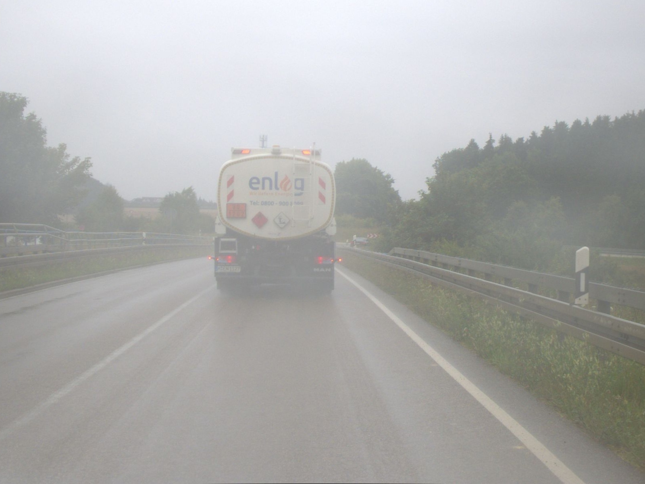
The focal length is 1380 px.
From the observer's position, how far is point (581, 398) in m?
11.0

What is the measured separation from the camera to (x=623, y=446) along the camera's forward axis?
9244 mm

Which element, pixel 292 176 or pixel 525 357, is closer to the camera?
pixel 525 357

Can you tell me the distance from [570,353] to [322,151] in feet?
48.8

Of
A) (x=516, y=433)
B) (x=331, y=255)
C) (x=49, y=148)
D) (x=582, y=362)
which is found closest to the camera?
(x=516, y=433)

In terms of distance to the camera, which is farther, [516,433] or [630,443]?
[516,433]

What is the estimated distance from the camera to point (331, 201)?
27.5 meters

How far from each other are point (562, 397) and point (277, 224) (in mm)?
16040

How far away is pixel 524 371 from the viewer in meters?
13.4

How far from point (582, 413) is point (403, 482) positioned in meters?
3.07

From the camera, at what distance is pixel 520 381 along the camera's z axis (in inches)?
514

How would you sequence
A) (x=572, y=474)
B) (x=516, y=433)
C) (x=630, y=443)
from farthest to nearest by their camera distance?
(x=516, y=433)
(x=630, y=443)
(x=572, y=474)

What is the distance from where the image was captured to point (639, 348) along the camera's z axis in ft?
43.3

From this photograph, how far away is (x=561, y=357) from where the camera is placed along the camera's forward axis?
1255cm

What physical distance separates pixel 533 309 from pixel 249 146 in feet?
43.4

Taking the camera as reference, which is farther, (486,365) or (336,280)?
(336,280)

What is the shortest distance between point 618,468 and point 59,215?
64707 mm

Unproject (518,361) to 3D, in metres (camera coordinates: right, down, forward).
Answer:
(2.02, 1.22, 14.30)

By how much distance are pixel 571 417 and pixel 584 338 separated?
7.60 feet

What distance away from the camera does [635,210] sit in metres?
13.3

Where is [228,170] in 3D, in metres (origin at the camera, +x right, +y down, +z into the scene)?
(-1.85, -1.40, 27.22)

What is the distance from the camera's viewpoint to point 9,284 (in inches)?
1122

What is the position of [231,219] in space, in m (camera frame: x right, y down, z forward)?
(-1.80, -0.44, 27.27)
